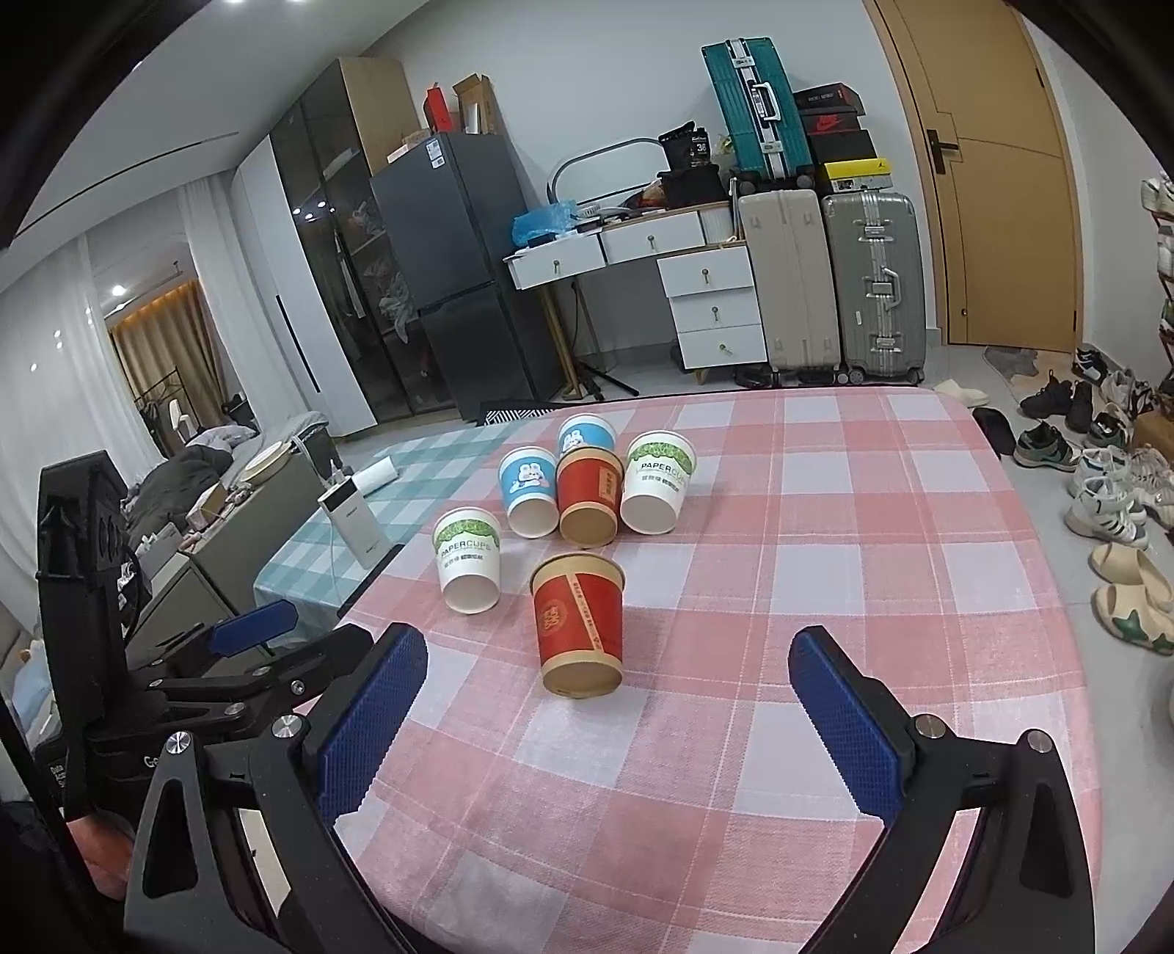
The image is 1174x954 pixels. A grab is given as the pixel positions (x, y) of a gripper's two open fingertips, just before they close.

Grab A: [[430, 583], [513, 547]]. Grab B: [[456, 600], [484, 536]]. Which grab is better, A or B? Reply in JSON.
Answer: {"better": "A", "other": "finger_hits_object"}

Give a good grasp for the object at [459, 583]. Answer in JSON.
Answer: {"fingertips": [[434, 572], [506, 545]]}

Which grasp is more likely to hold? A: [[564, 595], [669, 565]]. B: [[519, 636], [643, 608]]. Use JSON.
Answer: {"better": "B", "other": "finger_hits_object"}

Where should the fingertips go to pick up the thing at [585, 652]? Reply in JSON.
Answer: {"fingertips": [[527, 636], [636, 613]]}

